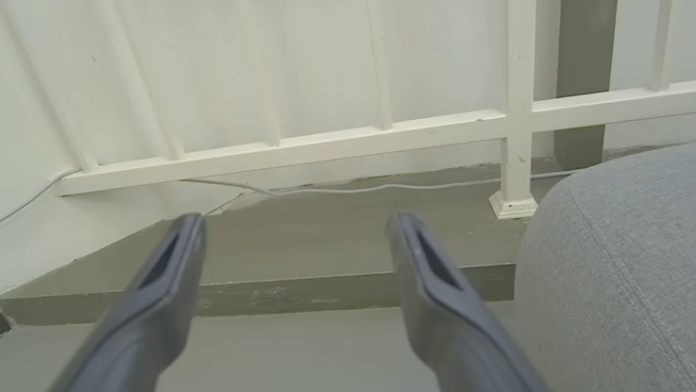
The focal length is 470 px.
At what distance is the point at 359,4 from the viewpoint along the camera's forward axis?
0.925 m

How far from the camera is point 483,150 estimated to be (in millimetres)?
1005

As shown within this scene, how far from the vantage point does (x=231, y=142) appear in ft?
3.487

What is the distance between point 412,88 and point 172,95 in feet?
1.690

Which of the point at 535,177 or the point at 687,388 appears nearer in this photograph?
the point at 687,388

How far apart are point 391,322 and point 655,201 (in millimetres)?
457

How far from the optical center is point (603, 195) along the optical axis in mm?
414

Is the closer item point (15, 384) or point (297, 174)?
point (15, 384)

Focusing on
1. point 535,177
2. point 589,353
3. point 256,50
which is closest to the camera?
point 589,353

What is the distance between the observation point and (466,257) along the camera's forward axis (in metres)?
0.759

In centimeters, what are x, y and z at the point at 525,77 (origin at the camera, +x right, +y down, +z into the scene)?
(26.4, -17.7, 73.4)

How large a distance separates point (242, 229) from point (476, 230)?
0.449 m

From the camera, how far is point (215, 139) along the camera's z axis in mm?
1065

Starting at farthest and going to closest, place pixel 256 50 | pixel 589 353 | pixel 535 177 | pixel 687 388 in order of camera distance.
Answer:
pixel 535 177
pixel 256 50
pixel 589 353
pixel 687 388

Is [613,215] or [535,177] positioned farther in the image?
[535,177]

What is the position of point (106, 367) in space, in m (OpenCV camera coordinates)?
(-0.036, 0.026, 0.065)

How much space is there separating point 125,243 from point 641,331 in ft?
3.069

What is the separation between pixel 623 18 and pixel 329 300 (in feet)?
2.338

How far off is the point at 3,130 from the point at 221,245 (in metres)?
0.462

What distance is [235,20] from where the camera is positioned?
3.041 ft

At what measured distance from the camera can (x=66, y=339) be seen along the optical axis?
0.822 meters

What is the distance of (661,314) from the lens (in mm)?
307

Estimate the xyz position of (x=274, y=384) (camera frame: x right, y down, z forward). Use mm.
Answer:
(-108, 280, 680)
